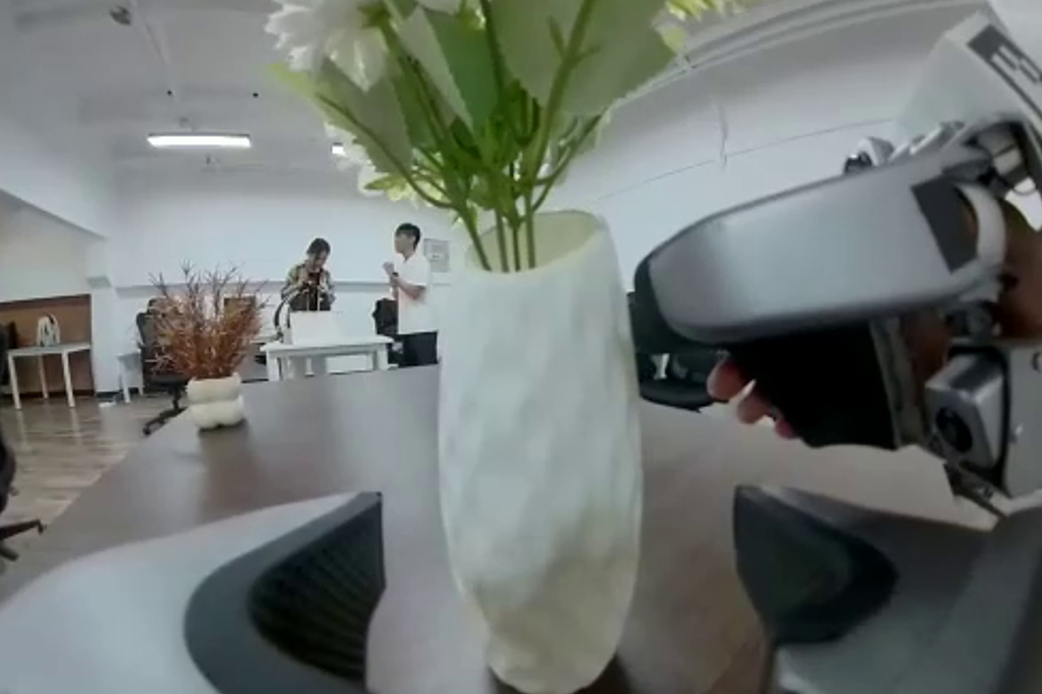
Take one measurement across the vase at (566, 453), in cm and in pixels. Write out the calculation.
Real size ≈ 6.2 cm
Edges: (440, 453), (640, 453)
Apparent size = 640 - 440 = 200 px
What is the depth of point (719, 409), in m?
2.211
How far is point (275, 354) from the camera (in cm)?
167.5
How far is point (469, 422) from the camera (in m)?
0.087
